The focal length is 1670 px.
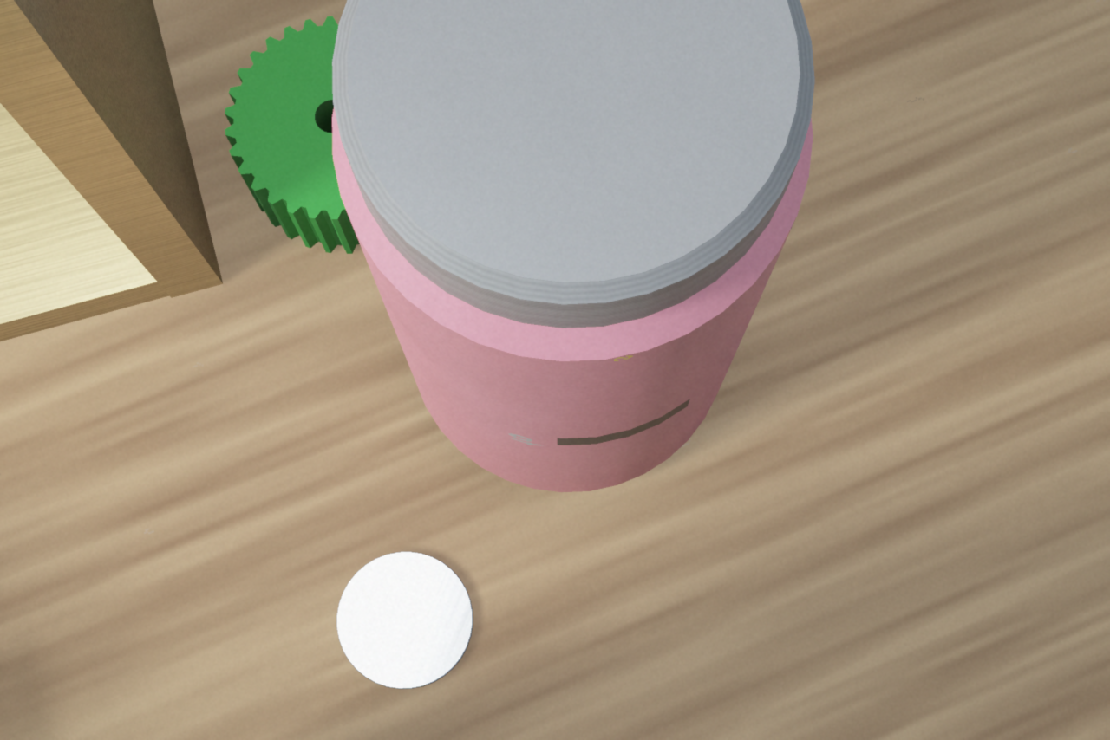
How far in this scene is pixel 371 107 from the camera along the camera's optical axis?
0.623 feet

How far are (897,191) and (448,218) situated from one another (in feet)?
0.539

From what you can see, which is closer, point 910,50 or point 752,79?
point 752,79

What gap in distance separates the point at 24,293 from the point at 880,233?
0.165 metres

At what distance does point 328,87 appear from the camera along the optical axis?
311 millimetres

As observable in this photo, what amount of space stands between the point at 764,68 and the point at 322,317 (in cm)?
15.3

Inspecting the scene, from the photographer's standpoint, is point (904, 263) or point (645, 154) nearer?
point (645, 154)

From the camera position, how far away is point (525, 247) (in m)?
0.186

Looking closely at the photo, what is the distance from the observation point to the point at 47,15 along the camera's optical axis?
22.0 centimetres

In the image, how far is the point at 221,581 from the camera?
1.028 feet

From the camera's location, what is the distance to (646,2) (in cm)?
19.3

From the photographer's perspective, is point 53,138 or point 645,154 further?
point 53,138

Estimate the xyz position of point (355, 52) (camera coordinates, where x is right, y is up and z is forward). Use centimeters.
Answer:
(-2.3, 3.6, 19.1)

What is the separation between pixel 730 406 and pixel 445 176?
14.3 centimetres

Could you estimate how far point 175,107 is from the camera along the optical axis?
328 millimetres

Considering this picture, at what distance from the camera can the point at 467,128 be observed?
0.189m

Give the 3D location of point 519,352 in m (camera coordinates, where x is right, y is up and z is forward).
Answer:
(-0.004, 0.002, 0.204)
